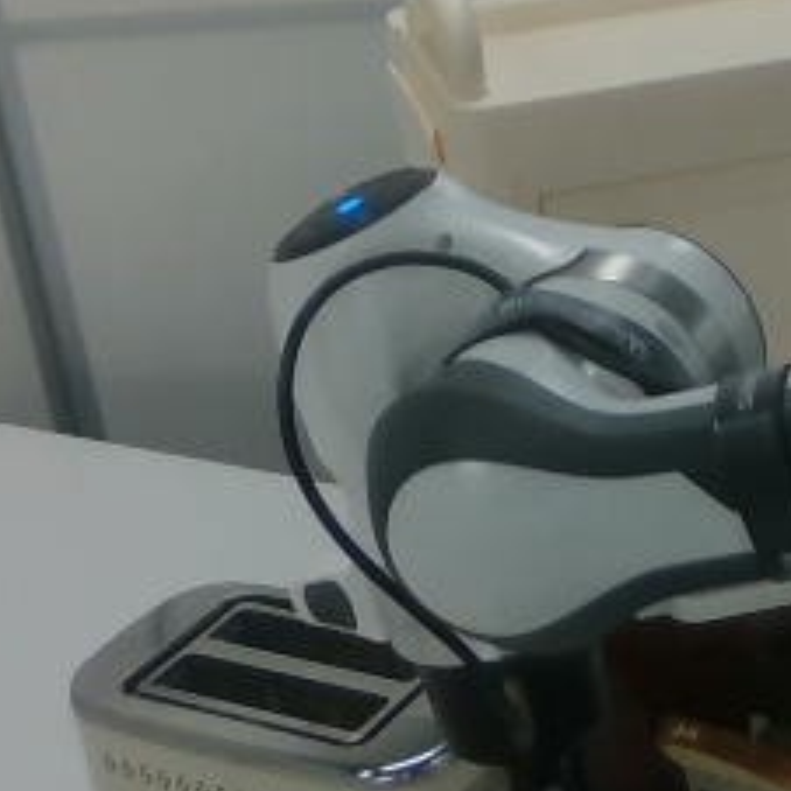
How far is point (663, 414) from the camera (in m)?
0.66
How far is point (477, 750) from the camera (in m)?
0.87
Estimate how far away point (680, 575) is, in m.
0.68
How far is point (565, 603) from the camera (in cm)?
68.9
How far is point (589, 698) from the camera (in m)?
0.87
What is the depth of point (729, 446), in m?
0.65
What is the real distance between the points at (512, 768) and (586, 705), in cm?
3.9
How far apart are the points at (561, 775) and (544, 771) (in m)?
0.008
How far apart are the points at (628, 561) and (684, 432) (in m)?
0.05
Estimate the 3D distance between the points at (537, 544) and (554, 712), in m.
0.19
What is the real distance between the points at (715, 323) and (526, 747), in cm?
20.2
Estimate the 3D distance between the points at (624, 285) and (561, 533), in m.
0.11
